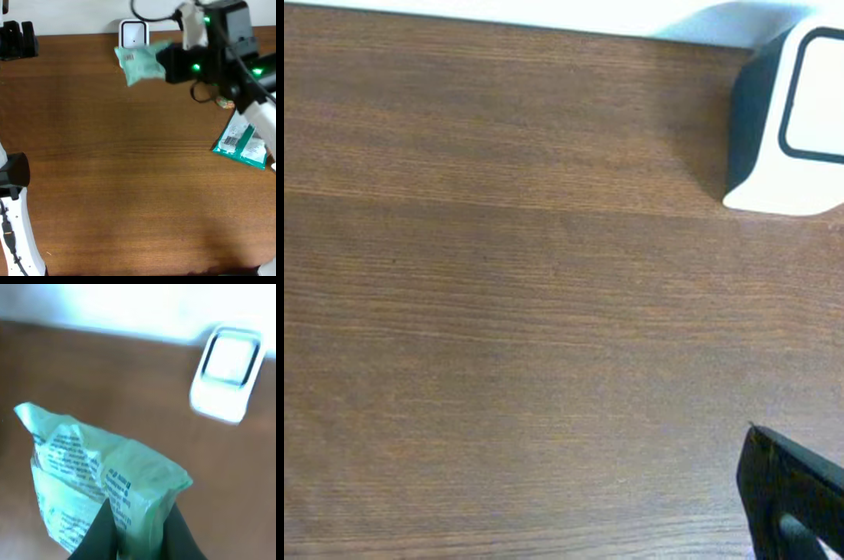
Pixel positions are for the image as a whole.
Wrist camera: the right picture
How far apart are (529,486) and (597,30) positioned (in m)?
0.37

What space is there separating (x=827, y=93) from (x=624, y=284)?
0.19 metres

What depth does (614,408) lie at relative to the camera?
1.316 feet

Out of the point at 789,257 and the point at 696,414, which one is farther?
the point at 789,257

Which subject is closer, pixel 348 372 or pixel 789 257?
pixel 348 372

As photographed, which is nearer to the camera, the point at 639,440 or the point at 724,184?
the point at 639,440

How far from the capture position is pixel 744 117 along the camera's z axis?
1.368 feet

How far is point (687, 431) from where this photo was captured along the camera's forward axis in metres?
0.41

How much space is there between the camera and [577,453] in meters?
0.39

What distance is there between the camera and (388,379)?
1.178 feet

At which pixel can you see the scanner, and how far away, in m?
[816,114], 0.380 m

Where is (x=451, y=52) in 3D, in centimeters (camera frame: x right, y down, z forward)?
(-9.0, -18.3, 39.5)

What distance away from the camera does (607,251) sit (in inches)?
16.23

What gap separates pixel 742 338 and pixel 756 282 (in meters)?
0.05

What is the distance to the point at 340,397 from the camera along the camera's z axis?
349 mm

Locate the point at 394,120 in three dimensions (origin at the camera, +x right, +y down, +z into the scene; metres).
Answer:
(-0.132, -0.124, 0.378)

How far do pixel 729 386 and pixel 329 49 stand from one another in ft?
1.36

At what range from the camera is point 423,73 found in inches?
15.26
